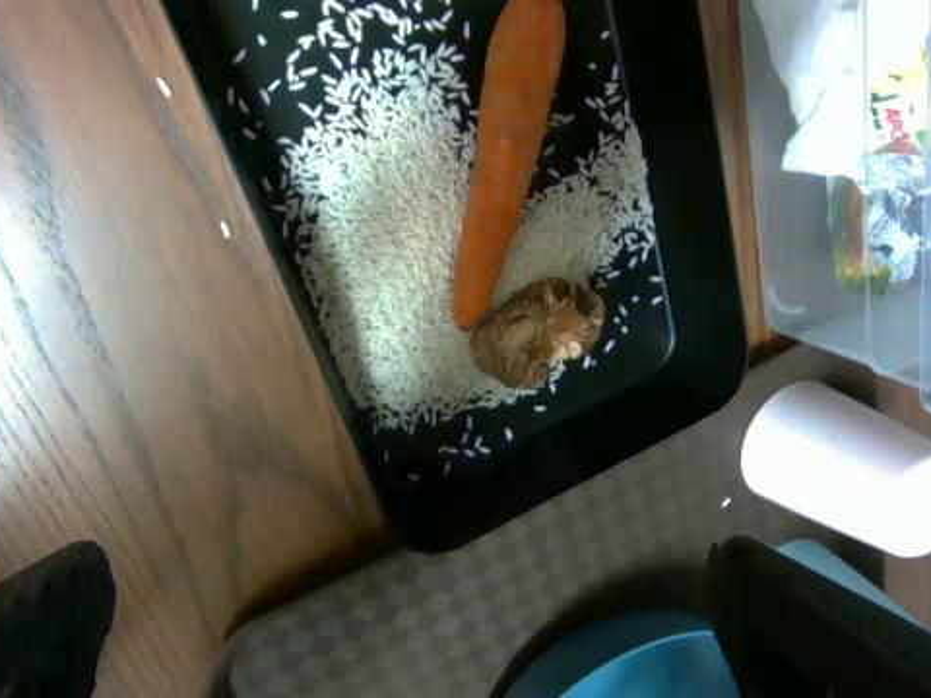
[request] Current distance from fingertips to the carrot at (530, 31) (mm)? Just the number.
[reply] 212
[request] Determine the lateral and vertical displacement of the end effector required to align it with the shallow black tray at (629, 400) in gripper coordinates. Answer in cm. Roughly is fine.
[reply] right 11 / down 9
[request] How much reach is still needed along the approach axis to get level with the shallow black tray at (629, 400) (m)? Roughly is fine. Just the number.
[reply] 0.21
